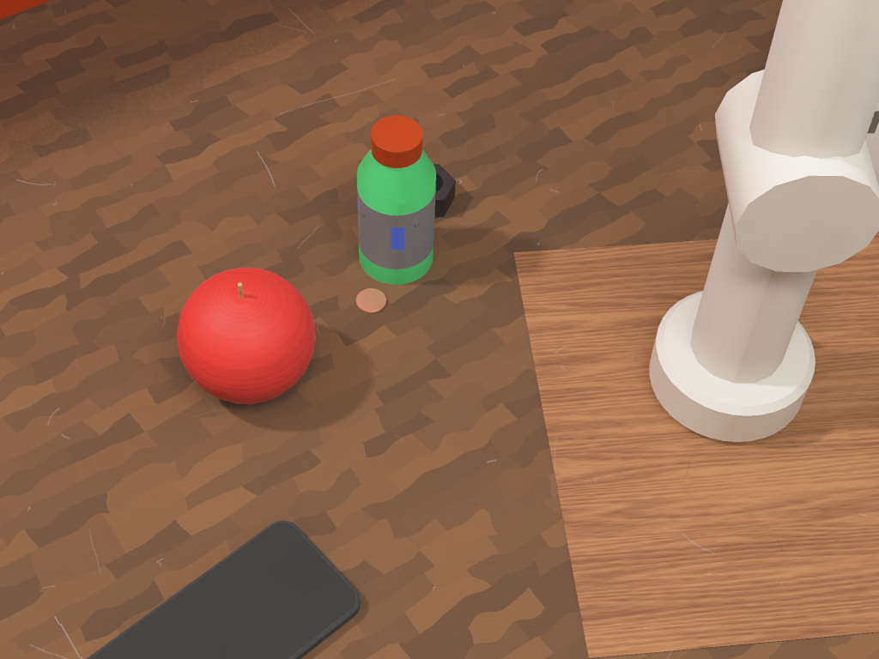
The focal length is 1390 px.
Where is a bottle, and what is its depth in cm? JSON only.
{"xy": [396, 203], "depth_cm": 81.1}
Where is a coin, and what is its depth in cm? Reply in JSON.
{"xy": [371, 300], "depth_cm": 85.9}
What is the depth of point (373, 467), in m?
0.788
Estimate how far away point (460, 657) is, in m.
0.720
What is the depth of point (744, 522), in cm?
77.2
